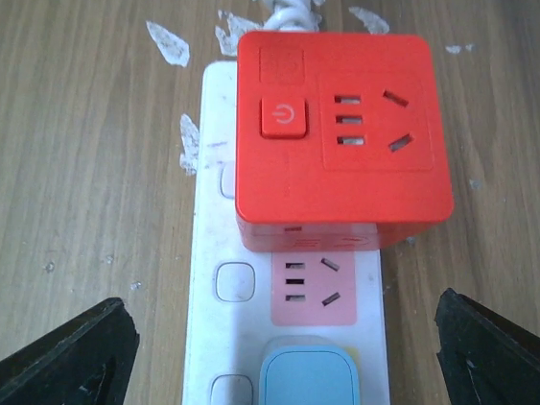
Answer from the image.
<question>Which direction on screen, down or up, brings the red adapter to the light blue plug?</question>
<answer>down</answer>
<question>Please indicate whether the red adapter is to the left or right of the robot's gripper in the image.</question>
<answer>right</answer>
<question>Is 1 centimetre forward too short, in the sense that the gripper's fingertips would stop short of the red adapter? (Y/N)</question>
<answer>Y</answer>
